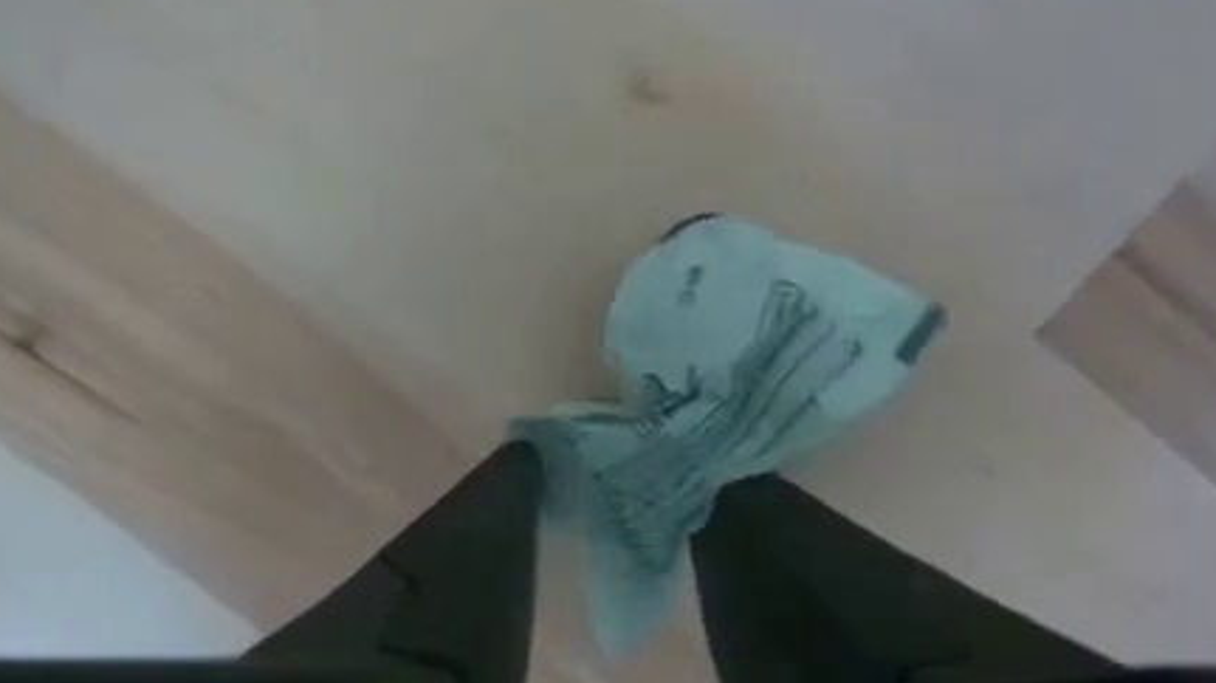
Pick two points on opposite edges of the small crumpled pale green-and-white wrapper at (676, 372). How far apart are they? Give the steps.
True size ≈ 2.3 cm
Endpoints: (610, 304), (768, 469)
Apparent size = sqrt((768 - 610)^2 + (469 - 304)^2) = 228 px
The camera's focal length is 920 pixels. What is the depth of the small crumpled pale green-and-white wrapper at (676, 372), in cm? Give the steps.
Depth = focal length * true size / apparent size = 920 * 2.3 / 228 = 9.3 cm
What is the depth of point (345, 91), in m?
0.10
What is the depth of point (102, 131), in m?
0.10
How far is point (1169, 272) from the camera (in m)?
0.10
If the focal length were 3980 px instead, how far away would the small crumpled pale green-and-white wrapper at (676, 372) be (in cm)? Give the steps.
Depth = focal length * true size / apparent size = 3980 * 2.3 / 228 = 40.1 cm
